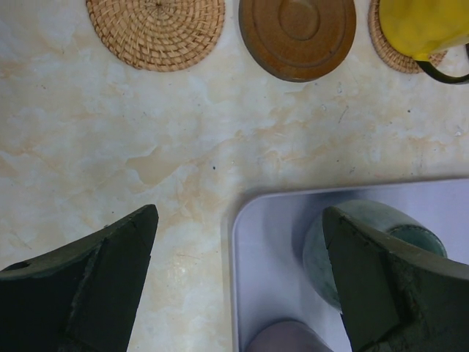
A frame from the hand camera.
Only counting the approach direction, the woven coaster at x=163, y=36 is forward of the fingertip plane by 15 cm.
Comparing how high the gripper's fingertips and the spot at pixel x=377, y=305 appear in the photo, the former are higher.
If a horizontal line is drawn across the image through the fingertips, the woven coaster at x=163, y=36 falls above it.
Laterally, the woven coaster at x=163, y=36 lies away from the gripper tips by 6 cm to the left.
